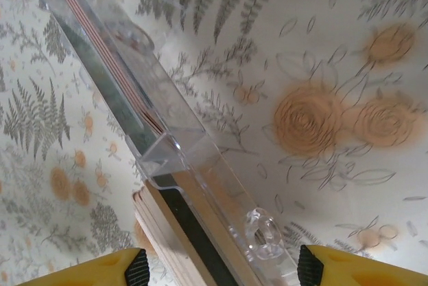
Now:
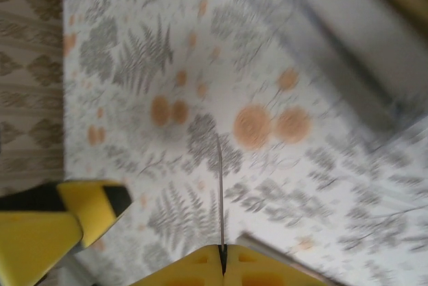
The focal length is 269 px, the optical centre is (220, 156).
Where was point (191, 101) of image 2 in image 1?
[91, 186]
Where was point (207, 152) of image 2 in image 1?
[111, 242]
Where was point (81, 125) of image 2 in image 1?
out of view
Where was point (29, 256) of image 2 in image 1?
out of view
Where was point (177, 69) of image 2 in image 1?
[75, 148]
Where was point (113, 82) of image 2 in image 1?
[5, 132]
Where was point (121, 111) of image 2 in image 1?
[17, 167]
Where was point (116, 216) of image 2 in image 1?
moved
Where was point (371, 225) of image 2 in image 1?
out of view
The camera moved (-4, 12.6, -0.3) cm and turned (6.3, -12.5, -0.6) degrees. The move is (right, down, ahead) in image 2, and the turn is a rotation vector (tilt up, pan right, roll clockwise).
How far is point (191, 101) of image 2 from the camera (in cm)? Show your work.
Match in image 1: (91, 186)
Lens distortion: small
With the camera's turn undone = (91, 186) rotated by (-6.3, 12.5, 0.6) degrees = (155, 212)
Disparity in y = 212 − 101 = 111 px
Pixels from centre = 212 − 156 = 56 px
Depth = (focal length × move down − pixels from centre × move ahead) / disparity = (269 × 12.6 − 56 × (-0.3)) / 111 = (3389.4 − (-16.8)) / 111 = 3406.2 / 111 = 30.7 cm
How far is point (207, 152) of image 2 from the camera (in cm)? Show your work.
Match in image 1: (111, 242)
Lens distortion: small
With the camera's turn undone = (111, 242) rotated by (-6.3, 12.5, 0.6) degrees = (171, 269)
Disparity in y = 269 − 152 = 117 px
Pixels from centre = 269 − 156 = 113 px
Depth = (focal length × move down − pixels from centre × move ahead) / disparity = (269 × 12.6 − 113 × (-0.3)) / 117 = (3389.4 − (-33.9)) / 117 = 3423.3 / 117 = 29.3 cm
